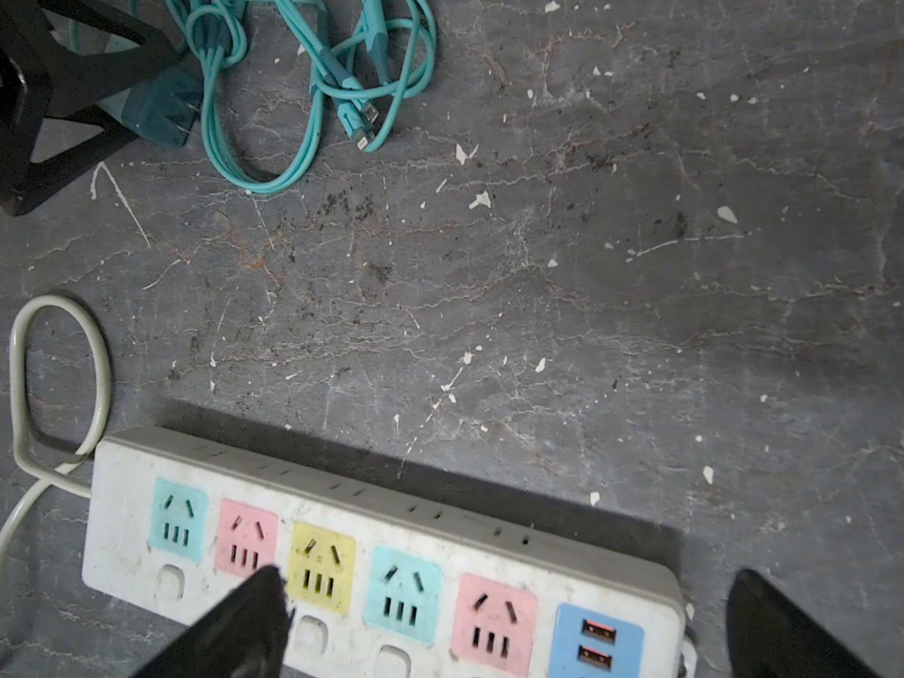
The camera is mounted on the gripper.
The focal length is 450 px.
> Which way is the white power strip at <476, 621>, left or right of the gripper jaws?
left
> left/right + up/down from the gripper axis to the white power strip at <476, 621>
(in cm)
1.3 cm to the left, then 10.0 cm down
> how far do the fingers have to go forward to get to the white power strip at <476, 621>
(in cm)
5.5 cm
